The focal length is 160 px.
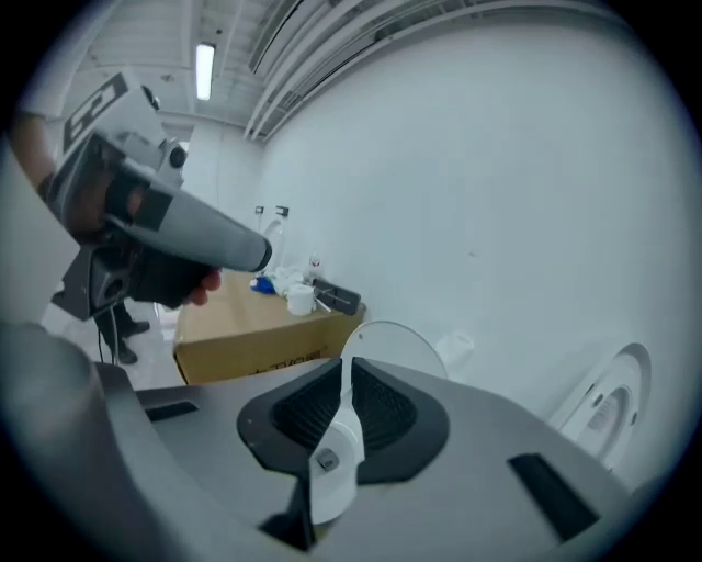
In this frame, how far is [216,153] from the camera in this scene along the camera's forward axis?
2072mm

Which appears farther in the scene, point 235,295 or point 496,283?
point 235,295

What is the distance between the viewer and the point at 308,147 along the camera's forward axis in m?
1.312

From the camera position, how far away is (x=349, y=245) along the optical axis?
946mm

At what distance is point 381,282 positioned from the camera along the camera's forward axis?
0.796m

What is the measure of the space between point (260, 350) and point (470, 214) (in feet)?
2.959

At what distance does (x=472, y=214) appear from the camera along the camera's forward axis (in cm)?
49.5

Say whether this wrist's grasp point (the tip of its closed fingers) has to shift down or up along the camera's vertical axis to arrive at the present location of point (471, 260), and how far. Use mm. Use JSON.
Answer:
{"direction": "up", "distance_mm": 115}

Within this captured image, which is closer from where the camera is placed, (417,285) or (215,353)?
(215,353)

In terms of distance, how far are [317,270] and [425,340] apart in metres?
0.814

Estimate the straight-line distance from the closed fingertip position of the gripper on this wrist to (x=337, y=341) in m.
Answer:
0.748

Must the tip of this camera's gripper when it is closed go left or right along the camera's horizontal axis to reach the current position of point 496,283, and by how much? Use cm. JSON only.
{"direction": "right", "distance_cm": 49.1}

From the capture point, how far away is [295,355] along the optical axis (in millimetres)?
649

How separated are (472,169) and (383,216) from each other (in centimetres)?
43.4

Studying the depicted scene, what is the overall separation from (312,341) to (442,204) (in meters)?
0.781

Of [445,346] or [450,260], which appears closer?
[445,346]

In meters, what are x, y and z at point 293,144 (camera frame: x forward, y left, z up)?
(1.581, 0.680, 1.574)

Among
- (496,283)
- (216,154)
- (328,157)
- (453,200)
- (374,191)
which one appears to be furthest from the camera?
(216,154)

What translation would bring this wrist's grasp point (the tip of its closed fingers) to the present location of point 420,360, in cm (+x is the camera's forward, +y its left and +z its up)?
(25.8, -17.6, -14.8)

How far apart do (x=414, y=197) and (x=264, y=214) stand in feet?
7.424

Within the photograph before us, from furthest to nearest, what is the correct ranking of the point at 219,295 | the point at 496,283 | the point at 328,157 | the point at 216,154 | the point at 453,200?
1. the point at 216,154
2. the point at 328,157
3. the point at 219,295
4. the point at 453,200
5. the point at 496,283

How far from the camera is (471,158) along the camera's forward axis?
46.5 cm

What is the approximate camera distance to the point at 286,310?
671 millimetres

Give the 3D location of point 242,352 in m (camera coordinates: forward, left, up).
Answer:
(0.485, 0.373, -0.257)

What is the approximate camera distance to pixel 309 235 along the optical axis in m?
1.262

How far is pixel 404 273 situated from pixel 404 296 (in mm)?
102

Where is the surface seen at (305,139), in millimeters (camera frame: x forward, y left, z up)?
(1372, 467, 1410)
